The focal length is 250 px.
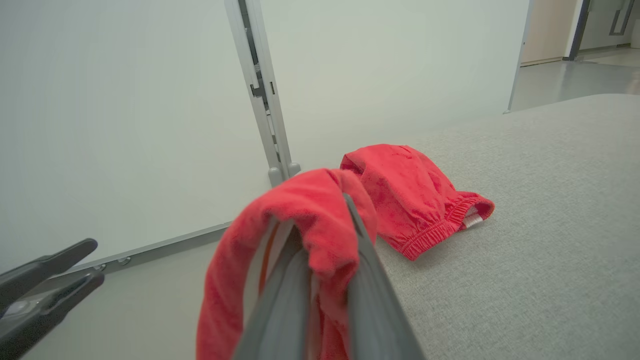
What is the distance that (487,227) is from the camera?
0.29m

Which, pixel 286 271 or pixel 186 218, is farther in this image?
pixel 186 218

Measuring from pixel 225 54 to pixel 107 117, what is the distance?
1.146ft

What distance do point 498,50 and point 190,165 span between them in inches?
44.40

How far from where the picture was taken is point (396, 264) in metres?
0.27

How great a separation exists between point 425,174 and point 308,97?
54.7 cm

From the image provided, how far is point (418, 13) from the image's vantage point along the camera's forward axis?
731 millimetres

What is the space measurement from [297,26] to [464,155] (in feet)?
1.77

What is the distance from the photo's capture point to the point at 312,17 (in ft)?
2.17

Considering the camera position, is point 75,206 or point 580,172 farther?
point 75,206

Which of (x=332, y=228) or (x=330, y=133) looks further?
(x=330, y=133)

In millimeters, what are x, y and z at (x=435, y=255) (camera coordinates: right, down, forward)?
(128, 85, 269)

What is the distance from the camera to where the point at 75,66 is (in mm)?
558

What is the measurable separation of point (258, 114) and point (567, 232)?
707 millimetres

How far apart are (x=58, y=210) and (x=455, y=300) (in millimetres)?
995

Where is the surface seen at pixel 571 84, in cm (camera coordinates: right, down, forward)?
(218.5, -82.4, 202.0)

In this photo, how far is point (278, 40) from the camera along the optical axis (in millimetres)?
663

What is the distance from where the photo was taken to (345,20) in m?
0.69

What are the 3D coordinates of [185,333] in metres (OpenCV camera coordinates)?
(-0.337, 0.389, 0.603)

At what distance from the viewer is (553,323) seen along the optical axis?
19.6 cm

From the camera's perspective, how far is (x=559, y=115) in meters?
0.53

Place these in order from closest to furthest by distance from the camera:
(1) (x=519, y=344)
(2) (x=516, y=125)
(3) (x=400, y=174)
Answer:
(1) (x=519, y=344), (3) (x=400, y=174), (2) (x=516, y=125)

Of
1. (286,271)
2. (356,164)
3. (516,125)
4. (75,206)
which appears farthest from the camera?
(75,206)
